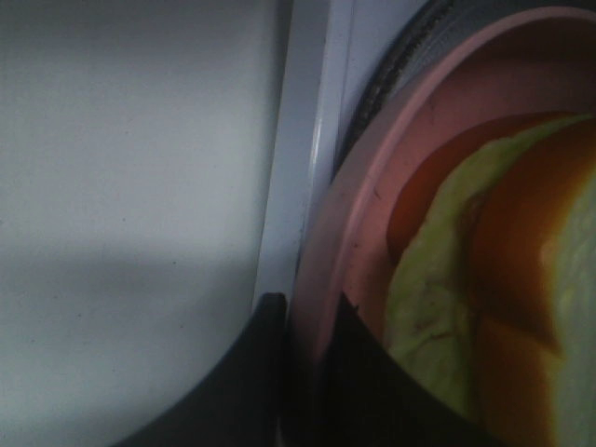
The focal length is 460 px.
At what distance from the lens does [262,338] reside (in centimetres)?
9.1

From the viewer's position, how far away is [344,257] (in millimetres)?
87

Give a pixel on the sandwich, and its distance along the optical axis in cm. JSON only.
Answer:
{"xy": [502, 306], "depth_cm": 10.3}

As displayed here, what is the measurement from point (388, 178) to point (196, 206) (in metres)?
0.082

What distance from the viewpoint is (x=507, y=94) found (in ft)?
0.445

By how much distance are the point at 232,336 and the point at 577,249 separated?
0.125m

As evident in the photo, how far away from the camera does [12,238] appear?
14.7 centimetres

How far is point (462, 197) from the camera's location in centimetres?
11.1

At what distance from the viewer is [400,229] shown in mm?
116

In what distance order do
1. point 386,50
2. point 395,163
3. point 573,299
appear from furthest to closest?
point 386,50, point 395,163, point 573,299

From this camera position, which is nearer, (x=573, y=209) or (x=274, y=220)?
(x=573, y=209)

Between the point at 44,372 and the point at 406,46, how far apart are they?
156 mm

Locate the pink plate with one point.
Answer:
(373, 185)

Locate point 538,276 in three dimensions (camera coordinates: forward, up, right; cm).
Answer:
(9.5, -1.4, 4.9)

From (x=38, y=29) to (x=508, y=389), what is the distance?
0.168m

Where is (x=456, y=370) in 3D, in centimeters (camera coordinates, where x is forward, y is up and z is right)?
(11.4, -4.0, 3.8)

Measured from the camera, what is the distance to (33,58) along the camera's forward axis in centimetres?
14.9

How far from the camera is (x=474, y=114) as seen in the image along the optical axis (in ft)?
0.426

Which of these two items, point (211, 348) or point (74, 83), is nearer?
point (74, 83)
